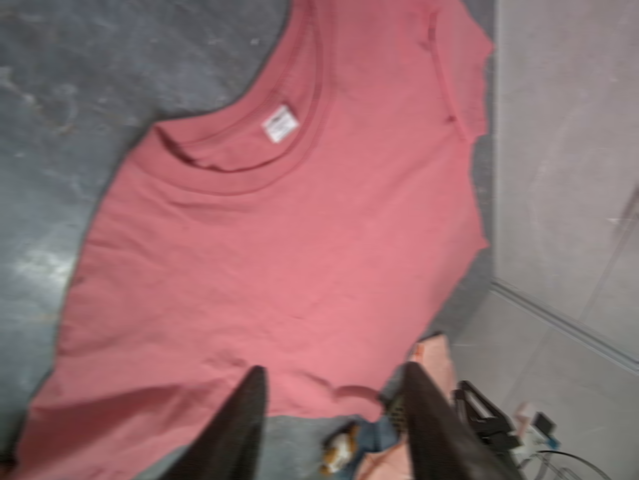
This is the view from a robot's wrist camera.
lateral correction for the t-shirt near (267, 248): Left 7 cm.
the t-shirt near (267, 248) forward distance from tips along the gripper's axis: 19 cm.
